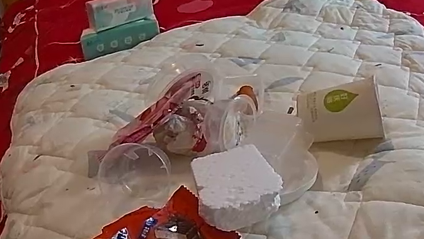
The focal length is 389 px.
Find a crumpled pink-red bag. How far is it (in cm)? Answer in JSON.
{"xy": [160, 119], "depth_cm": 35.8}
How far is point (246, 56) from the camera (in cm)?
59.2
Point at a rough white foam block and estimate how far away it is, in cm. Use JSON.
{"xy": [236, 185], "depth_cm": 29.0}
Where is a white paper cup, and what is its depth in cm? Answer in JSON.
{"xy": [343, 110], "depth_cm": 37.3}
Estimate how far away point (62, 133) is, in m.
0.430
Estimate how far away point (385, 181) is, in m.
0.338
